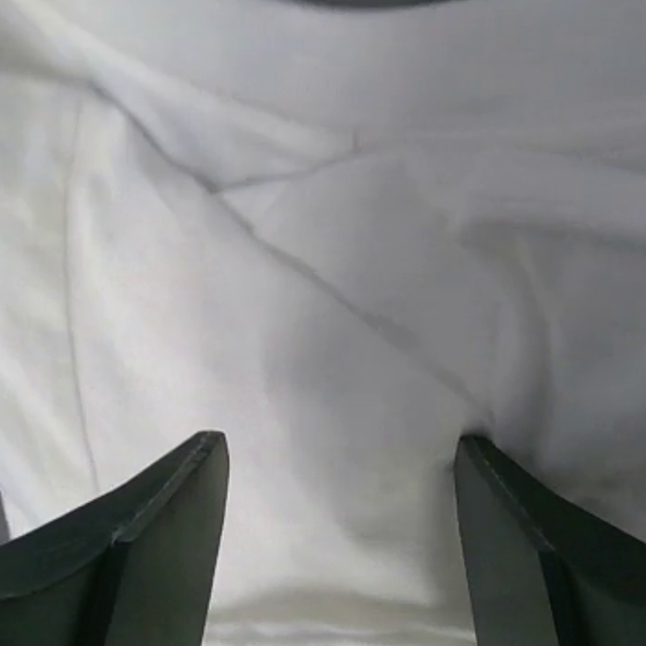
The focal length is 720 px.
Which way is the white cloth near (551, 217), left or right of the gripper jaws? Answer: Right
